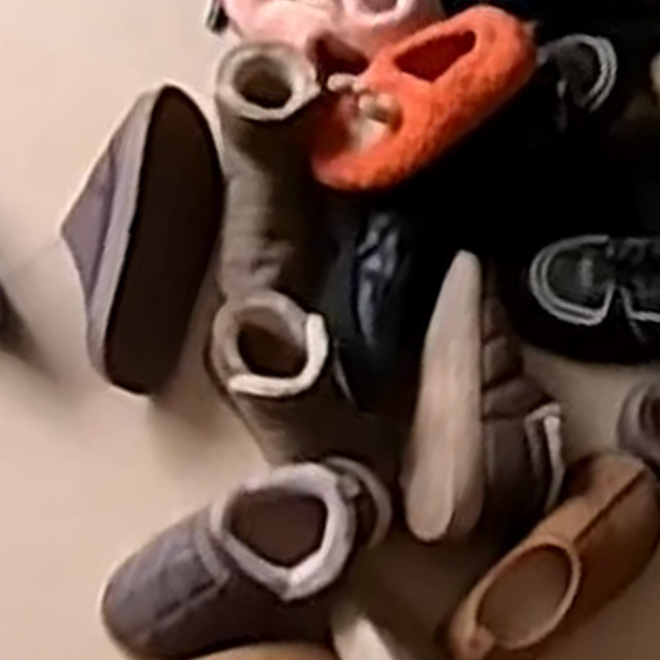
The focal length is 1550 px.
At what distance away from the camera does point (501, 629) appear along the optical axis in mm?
1333

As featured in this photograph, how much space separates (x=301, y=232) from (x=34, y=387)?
297mm

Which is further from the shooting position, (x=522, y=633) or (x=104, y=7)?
(x=104, y=7)

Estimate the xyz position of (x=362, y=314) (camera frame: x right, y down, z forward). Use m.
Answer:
(0.030, -0.014, 1.438)

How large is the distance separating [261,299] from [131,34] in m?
0.66

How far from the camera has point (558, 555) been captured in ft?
4.41

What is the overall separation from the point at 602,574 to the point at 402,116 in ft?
1.48

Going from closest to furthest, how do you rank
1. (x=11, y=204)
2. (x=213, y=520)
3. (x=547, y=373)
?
(x=213, y=520), (x=547, y=373), (x=11, y=204)

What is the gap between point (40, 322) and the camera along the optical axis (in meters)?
1.47

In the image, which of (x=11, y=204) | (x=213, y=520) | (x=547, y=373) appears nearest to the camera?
(x=213, y=520)

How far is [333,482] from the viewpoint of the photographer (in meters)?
1.32

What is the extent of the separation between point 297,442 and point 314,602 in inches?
6.68

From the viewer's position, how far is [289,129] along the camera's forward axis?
4.763 ft

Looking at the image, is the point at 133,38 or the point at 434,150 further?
the point at 133,38

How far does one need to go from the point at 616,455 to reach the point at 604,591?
0.13 meters

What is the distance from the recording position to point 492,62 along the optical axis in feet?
4.62

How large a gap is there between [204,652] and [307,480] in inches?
7.51

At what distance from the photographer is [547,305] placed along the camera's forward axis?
1.48m

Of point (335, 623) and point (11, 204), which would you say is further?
point (11, 204)

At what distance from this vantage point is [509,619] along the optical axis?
52.68 inches

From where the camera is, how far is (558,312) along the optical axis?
1479 mm

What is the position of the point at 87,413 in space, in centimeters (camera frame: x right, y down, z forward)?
(-23.4, 8.0, 148.8)

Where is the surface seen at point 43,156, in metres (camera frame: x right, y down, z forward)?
(-0.349, -0.209, 1.898)
